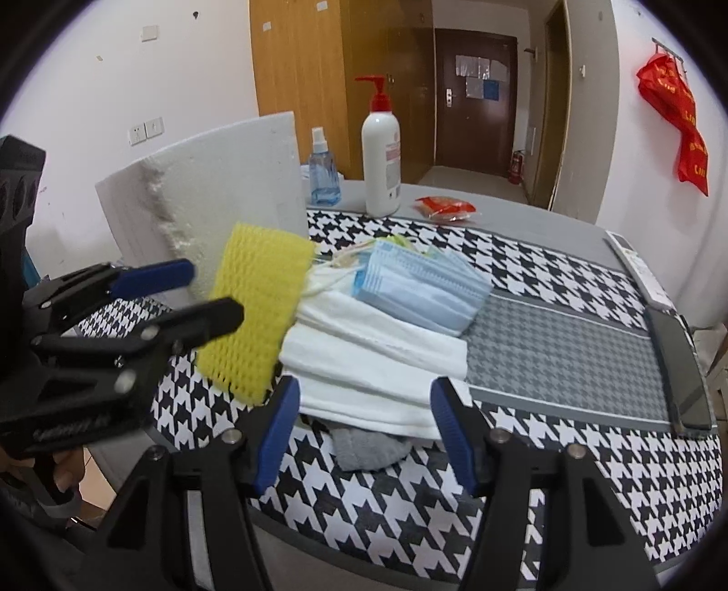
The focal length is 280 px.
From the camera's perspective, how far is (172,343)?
0.09m

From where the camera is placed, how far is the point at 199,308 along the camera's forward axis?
0.337ft

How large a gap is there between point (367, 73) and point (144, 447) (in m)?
1.78

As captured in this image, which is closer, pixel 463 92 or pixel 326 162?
pixel 326 162

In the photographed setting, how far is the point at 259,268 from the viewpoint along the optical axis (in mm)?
172

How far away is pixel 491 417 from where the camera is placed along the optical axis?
0.500 ft

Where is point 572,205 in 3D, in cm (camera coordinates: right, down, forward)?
(117.7, -58.7, 117.2)

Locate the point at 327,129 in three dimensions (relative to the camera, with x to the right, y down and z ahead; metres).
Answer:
(-0.195, -0.946, 1.236)

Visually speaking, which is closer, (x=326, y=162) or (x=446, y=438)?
(x=446, y=438)

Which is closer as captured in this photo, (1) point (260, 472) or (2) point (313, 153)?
(1) point (260, 472)

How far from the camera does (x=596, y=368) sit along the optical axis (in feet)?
0.54

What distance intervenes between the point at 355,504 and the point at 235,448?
8.8cm

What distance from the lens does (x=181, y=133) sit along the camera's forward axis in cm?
89.3

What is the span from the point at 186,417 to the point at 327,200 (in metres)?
0.36

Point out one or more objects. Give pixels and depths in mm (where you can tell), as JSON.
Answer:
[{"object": "folded white cloth", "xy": [373, 364], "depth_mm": 158}, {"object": "grey sock", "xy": [369, 448], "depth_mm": 133}, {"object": "houndstooth cloth", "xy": [613, 461]}, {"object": "white pump bottle", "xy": [381, 155], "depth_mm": 306}]

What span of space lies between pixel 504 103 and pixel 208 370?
3840 millimetres

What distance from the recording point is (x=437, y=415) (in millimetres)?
107

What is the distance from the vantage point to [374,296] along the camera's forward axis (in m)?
0.17
